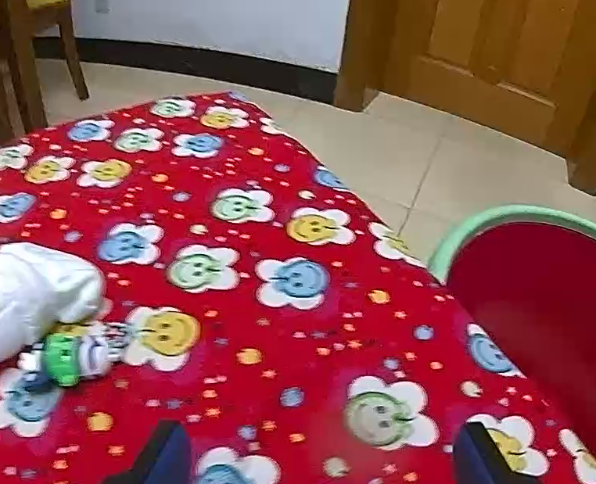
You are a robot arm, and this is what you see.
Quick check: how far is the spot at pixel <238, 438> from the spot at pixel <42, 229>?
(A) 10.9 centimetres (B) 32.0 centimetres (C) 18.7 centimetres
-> C
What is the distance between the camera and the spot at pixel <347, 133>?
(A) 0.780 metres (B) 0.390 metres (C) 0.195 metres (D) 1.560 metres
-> D
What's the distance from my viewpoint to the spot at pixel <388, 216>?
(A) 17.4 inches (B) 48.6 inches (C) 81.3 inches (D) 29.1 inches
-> B
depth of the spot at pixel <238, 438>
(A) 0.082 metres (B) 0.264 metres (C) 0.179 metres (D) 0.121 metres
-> C
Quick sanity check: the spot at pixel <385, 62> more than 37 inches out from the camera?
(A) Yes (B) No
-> A
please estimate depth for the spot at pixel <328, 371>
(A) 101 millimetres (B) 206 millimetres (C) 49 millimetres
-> B
